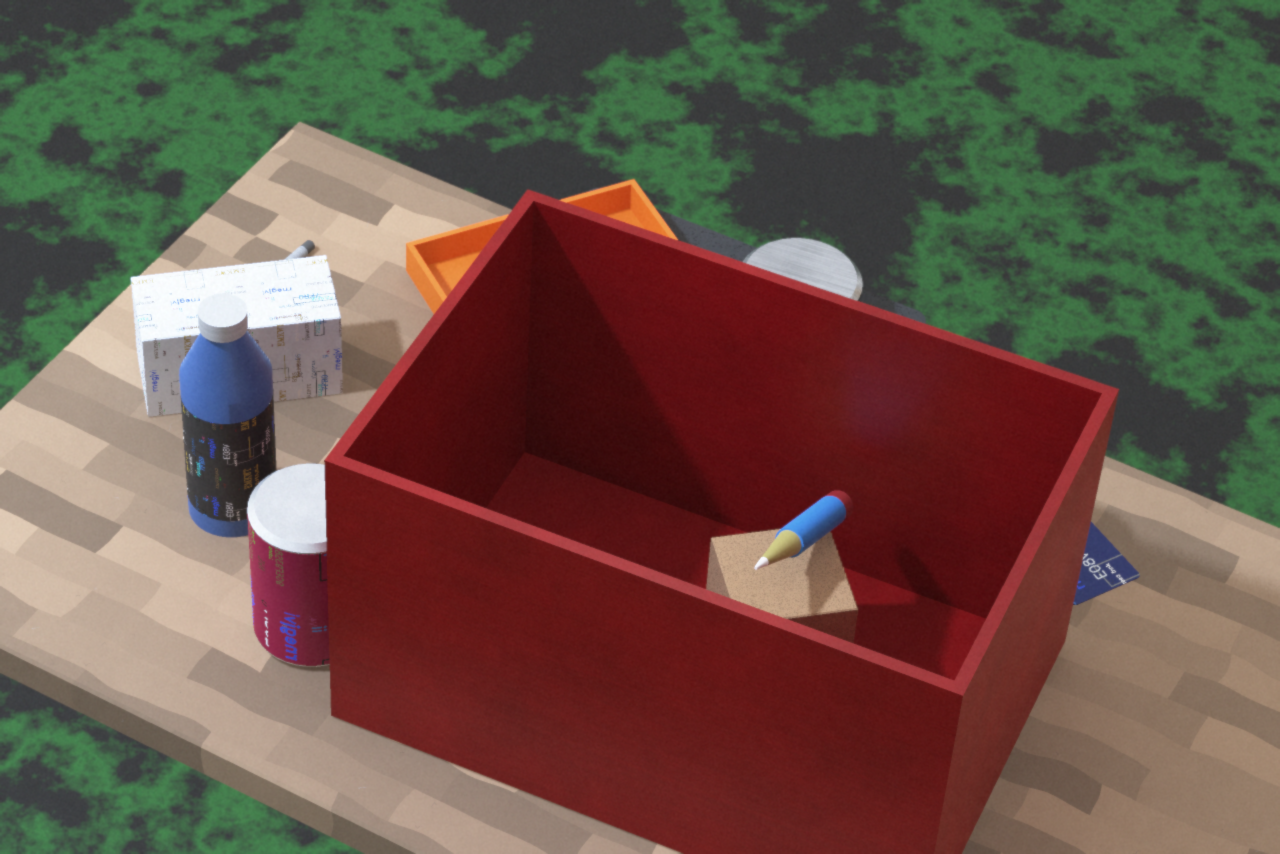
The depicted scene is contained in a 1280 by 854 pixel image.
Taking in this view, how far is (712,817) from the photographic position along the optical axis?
6.148ft

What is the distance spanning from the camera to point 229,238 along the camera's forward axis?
2272mm

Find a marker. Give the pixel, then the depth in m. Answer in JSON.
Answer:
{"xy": [808, 528], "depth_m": 1.947}

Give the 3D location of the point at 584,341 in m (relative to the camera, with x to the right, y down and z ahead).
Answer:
(-0.035, -0.053, 2.040)

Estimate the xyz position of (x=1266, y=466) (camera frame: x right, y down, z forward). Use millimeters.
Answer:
(601, 38, 3126)

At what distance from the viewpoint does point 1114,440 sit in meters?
3.141

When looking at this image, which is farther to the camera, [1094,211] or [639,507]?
[1094,211]

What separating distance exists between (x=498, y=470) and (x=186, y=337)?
0.219 metres

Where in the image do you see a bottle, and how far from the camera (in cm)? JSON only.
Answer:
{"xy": [226, 417], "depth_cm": 199.5}

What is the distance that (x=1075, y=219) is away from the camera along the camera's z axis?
336.9 centimetres

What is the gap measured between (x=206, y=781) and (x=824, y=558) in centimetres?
97.4

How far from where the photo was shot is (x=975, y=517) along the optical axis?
199.3cm

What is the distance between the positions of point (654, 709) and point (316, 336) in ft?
1.397

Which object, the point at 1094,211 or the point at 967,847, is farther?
the point at 1094,211

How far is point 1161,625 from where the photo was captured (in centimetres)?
205.7

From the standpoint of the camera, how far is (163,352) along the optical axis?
6.908ft

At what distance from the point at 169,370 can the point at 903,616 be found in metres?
0.501

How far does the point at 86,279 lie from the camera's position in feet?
10.597

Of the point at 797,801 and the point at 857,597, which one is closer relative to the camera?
the point at 797,801
